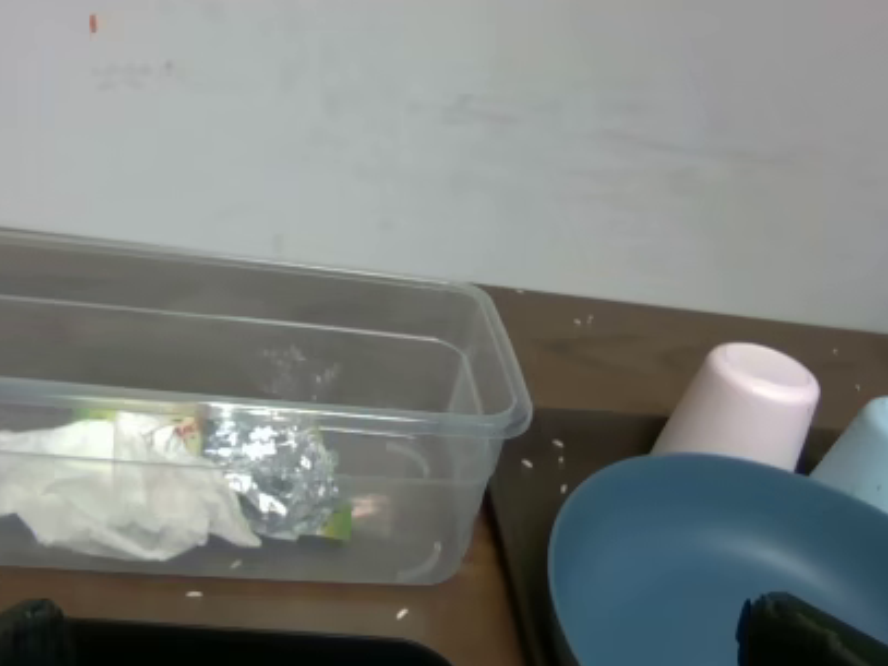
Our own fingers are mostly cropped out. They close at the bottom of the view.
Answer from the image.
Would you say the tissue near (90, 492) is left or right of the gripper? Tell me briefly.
Going by the photo, left.

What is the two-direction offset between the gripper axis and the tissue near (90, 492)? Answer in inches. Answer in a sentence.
The gripper should go 4.7 in left and 3.3 in down.

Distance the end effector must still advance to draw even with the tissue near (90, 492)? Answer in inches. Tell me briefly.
Still 6.0 in.

